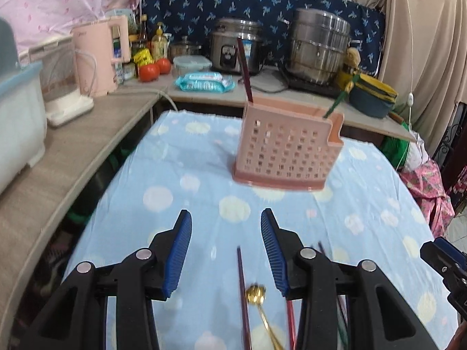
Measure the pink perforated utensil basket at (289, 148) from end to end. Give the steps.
Actual size ≈ 15.4 cm
Edges: (282, 188), (298, 103)
Size in pixels = √((298 − 282)² + (188 − 103)²) = 86 px
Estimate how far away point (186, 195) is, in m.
0.33
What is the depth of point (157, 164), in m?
0.38
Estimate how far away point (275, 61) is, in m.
1.11
